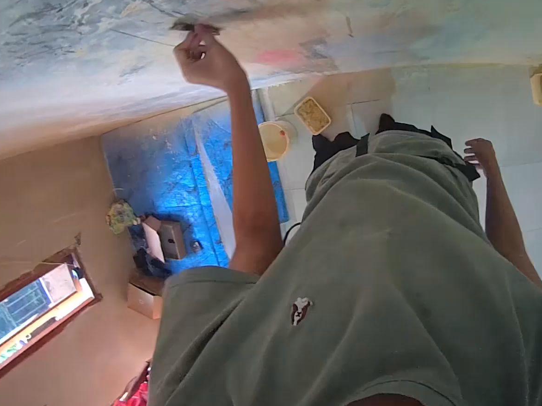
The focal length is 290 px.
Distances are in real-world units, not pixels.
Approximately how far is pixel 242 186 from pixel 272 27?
296 millimetres

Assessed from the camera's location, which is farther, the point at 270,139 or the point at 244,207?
the point at 270,139

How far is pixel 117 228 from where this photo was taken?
2062mm

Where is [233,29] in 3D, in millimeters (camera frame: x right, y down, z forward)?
(-66, -292, 414)

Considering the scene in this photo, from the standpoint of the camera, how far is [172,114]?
1.615m

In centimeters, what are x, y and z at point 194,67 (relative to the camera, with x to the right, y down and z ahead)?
(-11.5, -19.8, 37.4)

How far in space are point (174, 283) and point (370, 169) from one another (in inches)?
11.73

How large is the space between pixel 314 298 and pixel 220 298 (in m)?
0.096

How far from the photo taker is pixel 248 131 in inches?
16.09

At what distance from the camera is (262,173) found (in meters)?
0.420

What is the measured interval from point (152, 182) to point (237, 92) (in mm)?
1677

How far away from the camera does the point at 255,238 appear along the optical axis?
39.6 cm

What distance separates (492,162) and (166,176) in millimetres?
1789

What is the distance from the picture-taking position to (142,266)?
2.393 m

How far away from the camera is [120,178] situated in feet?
6.572

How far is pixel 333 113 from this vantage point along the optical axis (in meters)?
1.315

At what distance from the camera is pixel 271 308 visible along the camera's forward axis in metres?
0.231

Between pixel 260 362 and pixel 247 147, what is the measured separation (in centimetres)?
29.7

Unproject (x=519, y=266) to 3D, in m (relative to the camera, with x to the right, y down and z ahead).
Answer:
(0.340, 0.096, 0.273)
